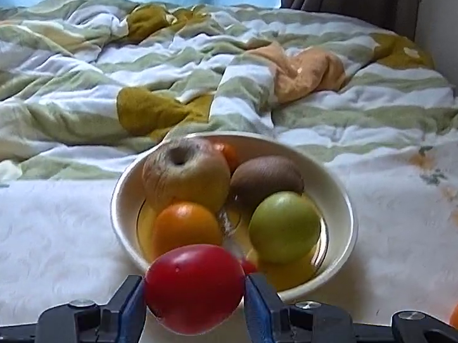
Someone behind the camera is looking at the red tomato seen at (x=194, y=286). Which way should they turn their head to see the kiwi, right or left?
(a) right
(b) left
Answer: a
If I drag the red tomato seen at (x=194, y=286) straight away from the kiwi, which way does it move in the image, left or right?
(a) right
(b) left
Answer: b
